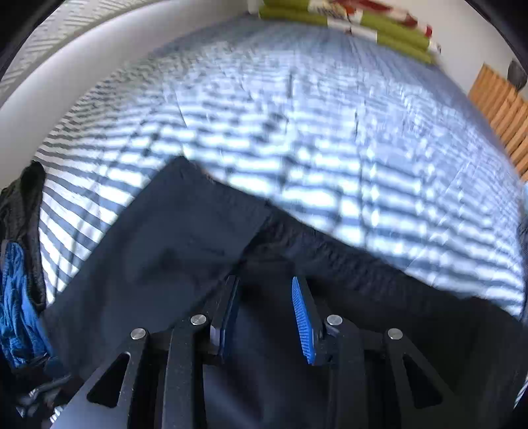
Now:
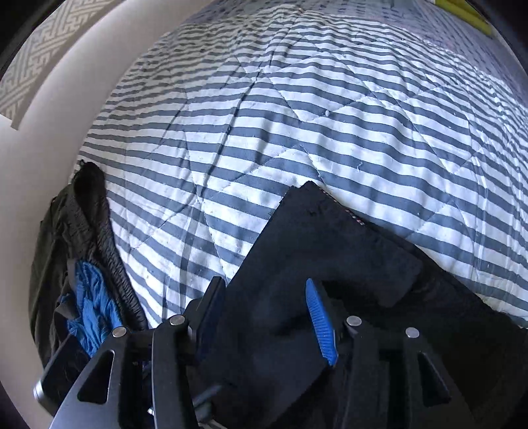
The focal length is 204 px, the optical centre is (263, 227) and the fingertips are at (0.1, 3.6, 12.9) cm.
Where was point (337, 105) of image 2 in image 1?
[219, 111]
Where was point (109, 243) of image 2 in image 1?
[34, 227]
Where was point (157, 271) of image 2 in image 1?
[59, 243]
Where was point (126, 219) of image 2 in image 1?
[50, 207]
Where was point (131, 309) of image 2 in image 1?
[37, 284]
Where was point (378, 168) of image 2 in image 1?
[240, 153]
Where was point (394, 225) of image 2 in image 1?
[252, 189]
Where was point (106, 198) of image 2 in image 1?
[42, 192]
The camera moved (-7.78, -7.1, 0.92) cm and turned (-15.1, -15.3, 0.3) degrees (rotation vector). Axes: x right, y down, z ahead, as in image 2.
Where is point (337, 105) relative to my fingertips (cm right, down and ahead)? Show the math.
Same point in image 1: (219, 111)
Lens distortion: noticeable, but triangulation still works here
Without the rotation = (219, 111) rotated by (15.1, 15.3, -0.3) degrees = (270, 30)
Disparity in y = 30 - 105 = -75 px
Pixels from centre = 30 - 227 = -197 px
Depth = (focal length * move down - pixels from centre * move ahead) / disparity = (204 * (-7.1) - (-197) * 0.92) / (-75) = (-1448.4 - (-181.24)) / (-75) = -1267.16 / (-75) = 16.9 cm
Right of the camera ~ 7.5 cm
Down from the camera ~ -12.3 cm
From the fingertips = (right, down, depth) - fingertips = (7.5, -12.3, 16.9) - (0.1, 3.6, 12.9) = (7.4, -15.9, 4.0) cm
Would the fingertips close on that exact spot? no
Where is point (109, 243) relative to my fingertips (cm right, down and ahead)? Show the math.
Same point in image 1: (34, 227)
Lens distortion: noticeable, but triangulation still works here
Without the rotation = (34, 227) rotated by (15.1, 15.3, -0.3) degrees = (126, 178)
Disparity in y = 178 - 243 = -65 px
Pixels from centre = 178 - 227 = -49 px
Depth = (focal length * move down - pixels from centre * move ahead) / disparity = (204 * (-7.1) - (-49) * 0.92) / (-65) = (-1448.4 - (-45.08)) / (-65) = -1403.32 / (-65) = 21.6 cm
Right of the camera ~ -20.7 cm
Down from the camera ~ 2.1 cm
From the fingertips = (right, down, depth) - fingertips = (-20.7, 2.1, 21.6) - (0.1, 3.6, 12.9) = (-20.8, -1.5, 8.7) cm
Would the fingertips close on that exact spot? no
